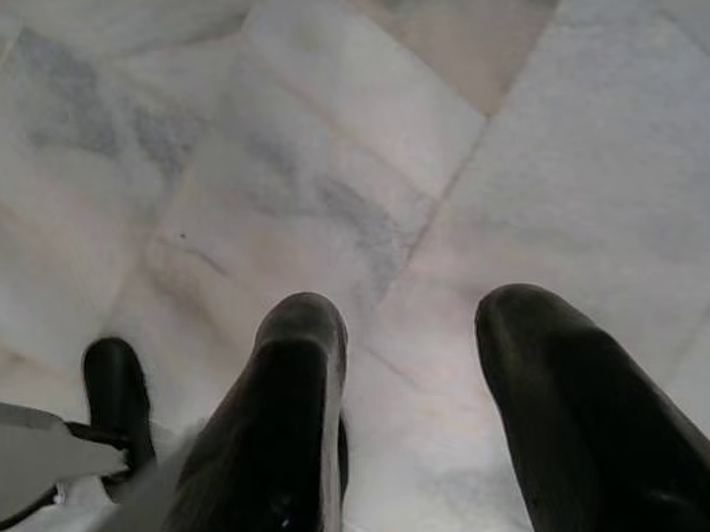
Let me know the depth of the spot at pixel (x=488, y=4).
around 649 millimetres
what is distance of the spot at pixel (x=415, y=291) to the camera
around 646 millimetres
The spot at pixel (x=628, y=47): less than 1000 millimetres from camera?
yep
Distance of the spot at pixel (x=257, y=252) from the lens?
around 643 millimetres
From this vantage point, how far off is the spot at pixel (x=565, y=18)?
around 653 millimetres
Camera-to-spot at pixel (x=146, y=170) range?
around 641 millimetres
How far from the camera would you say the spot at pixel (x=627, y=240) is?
around 656 millimetres
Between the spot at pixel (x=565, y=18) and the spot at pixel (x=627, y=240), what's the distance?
around 269 millimetres
